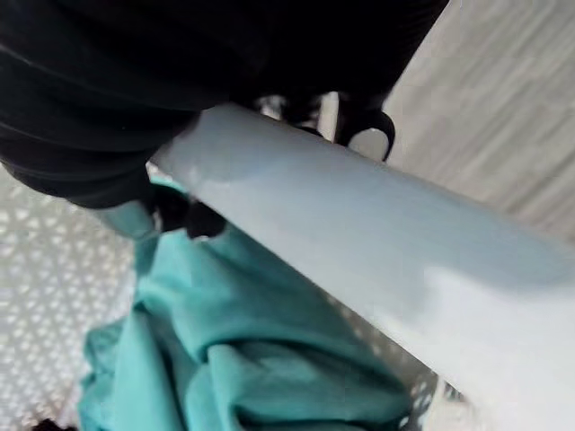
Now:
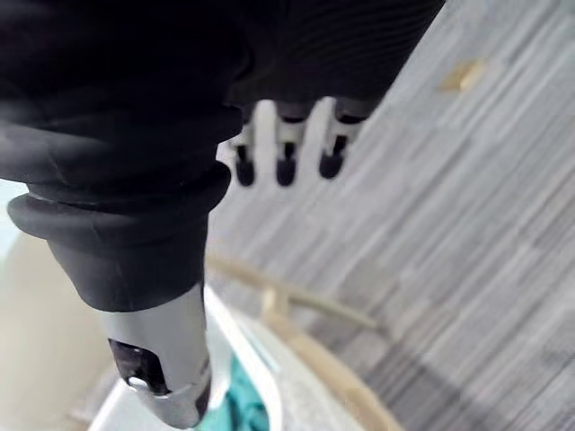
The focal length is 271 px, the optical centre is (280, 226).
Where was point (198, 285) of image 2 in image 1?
on the gripper
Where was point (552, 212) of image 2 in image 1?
out of view
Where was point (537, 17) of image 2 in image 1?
out of view
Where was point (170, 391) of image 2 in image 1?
moved
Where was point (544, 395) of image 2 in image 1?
out of view
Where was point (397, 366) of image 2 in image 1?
hidden
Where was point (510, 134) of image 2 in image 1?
out of view
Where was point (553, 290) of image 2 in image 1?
out of view
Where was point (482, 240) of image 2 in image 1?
out of view
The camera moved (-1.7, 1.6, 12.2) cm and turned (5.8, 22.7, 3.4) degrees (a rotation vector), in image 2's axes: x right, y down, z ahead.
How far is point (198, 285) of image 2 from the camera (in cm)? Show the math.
Match in image 1: it moves with the camera, so can't triangulate
Depth by eye ≈ 7.2 cm
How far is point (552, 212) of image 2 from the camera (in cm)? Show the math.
Match in image 1: out of view, so can't triangulate
Depth by eye ≈ 57.9 cm
